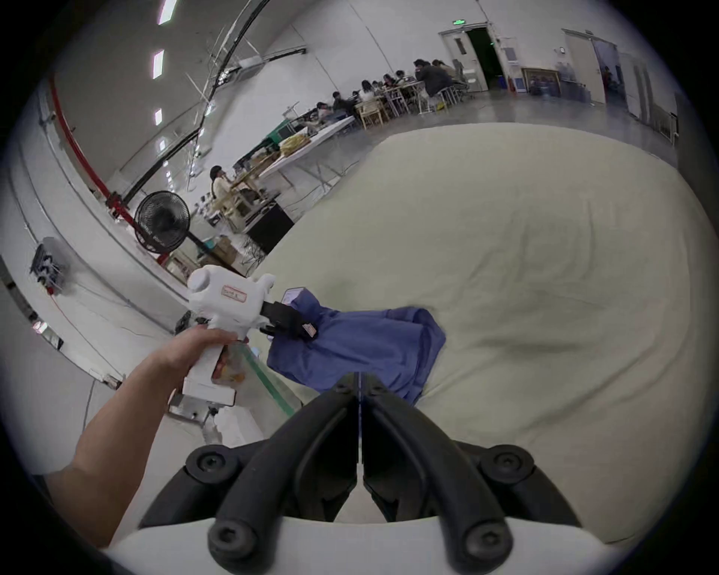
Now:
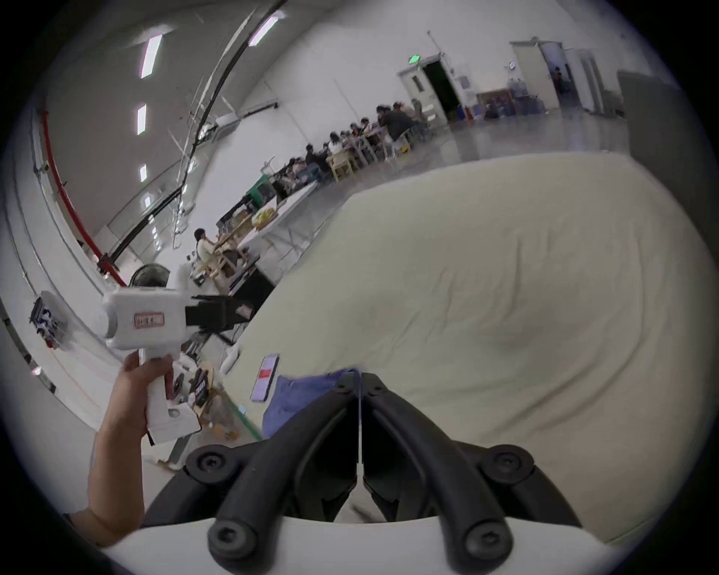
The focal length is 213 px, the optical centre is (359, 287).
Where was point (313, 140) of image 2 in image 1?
[342, 88]
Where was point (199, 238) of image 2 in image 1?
[215, 176]
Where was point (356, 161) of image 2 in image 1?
[387, 111]
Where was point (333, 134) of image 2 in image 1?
[365, 82]
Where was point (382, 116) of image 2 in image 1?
[421, 70]
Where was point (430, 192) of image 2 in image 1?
[484, 140]
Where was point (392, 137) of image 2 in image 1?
[428, 93]
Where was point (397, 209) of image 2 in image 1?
[447, 151]
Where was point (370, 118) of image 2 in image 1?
[406, 72]
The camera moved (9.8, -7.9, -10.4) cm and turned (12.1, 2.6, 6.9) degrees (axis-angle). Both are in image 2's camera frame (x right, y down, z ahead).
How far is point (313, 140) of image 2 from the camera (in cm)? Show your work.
Same point in image 1: (342, 88)
Lens distortion: too large to triangulate
Estimated depth ≈ 707.1 cm
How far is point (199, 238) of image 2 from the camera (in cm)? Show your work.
Same point in image 1: (215, 176)
Lens distortion: too large to triangulate
Estimated depth ≈ 312.7 cm
